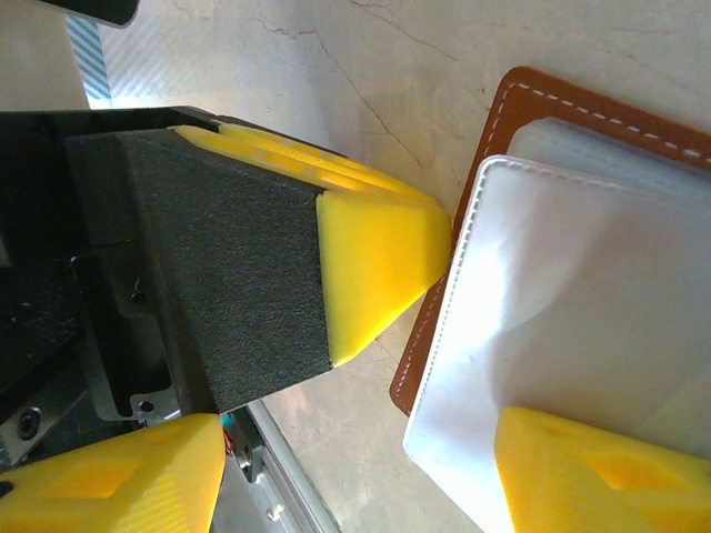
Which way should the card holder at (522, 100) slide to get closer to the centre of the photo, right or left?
left
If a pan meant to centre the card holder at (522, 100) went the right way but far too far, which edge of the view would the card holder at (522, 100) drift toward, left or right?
left
